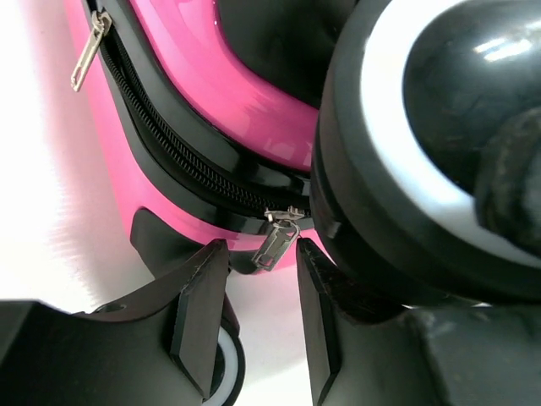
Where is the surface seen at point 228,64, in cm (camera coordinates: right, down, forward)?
(-1.2, -4.6, 10.4)

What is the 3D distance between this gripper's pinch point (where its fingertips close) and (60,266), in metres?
0.125

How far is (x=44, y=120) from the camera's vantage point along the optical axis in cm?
24.5

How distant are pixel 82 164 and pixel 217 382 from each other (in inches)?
6.98

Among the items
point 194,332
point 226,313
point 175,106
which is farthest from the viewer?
point 226,313

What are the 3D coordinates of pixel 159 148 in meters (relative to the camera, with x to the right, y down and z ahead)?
(-0.046, -0.026, 0.141)

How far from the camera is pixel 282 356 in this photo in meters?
0.220

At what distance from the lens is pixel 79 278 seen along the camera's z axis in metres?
0.195

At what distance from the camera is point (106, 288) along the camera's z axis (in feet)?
0.651

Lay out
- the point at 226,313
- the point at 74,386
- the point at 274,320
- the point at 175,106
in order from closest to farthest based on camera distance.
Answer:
1. the point at 74,386
2. the point at 175,106
3. the point at 226,313
4. the point at 274,320

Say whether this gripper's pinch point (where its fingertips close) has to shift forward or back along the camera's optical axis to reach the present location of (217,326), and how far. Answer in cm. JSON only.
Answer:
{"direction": "back", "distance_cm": 2.6}

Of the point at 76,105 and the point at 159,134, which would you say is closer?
the point at 159,134

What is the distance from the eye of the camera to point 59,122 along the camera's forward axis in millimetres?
250

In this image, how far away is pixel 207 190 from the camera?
140mm

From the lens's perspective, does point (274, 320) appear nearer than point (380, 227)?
No

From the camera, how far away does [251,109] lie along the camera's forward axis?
11.2cm

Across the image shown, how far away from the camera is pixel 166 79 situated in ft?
0.394

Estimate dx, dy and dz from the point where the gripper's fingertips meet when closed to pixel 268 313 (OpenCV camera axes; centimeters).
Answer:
(0.6, 5.6, 8.4)

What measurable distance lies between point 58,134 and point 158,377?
237 mm

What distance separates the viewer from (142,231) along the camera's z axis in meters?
0.182

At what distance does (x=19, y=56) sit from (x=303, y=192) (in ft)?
0.921

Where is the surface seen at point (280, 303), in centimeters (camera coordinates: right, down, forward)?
(0.9, 6.8, 24.3)

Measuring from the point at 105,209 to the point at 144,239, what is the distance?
63 mm

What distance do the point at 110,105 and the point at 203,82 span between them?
0.294ft

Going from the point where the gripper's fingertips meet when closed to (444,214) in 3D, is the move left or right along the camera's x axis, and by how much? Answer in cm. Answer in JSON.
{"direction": "right", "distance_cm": 3.6}

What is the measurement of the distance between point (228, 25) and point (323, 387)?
0.333ft

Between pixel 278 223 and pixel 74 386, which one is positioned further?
pixel 278 223
